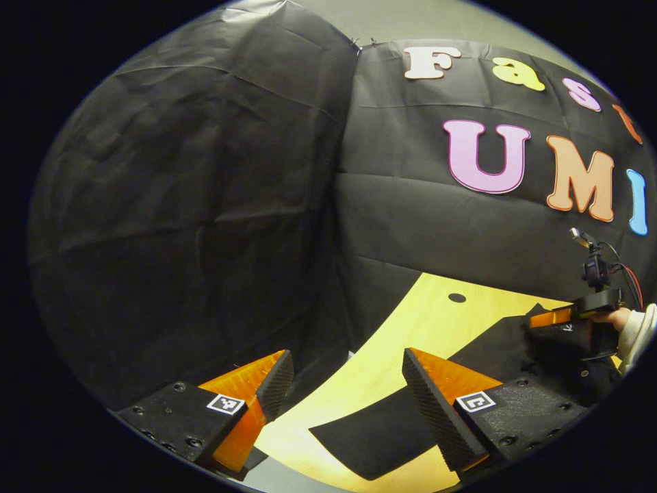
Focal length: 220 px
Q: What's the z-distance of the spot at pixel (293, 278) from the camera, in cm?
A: 65.5
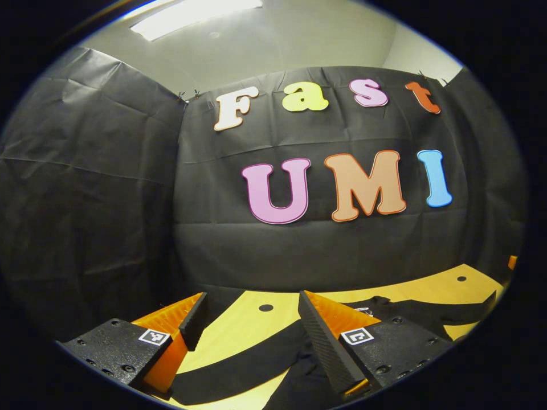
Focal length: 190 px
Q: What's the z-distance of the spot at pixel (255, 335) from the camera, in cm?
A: 38.9
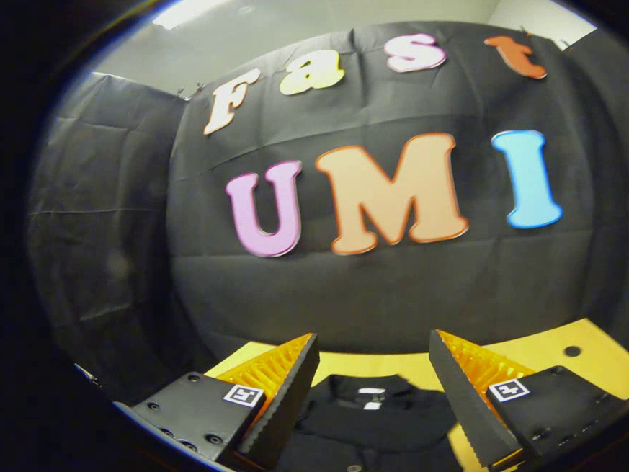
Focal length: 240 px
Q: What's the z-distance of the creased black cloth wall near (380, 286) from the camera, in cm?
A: 59.7
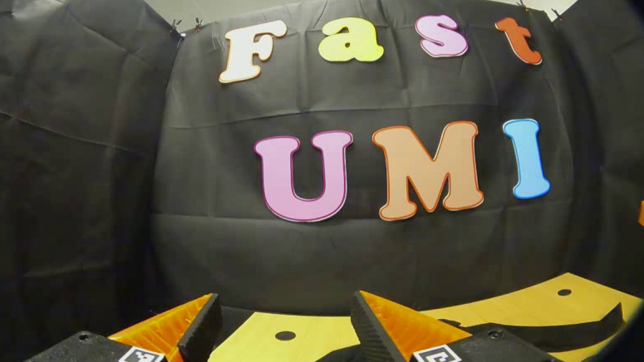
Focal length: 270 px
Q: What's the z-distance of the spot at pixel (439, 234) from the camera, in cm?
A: 72.5
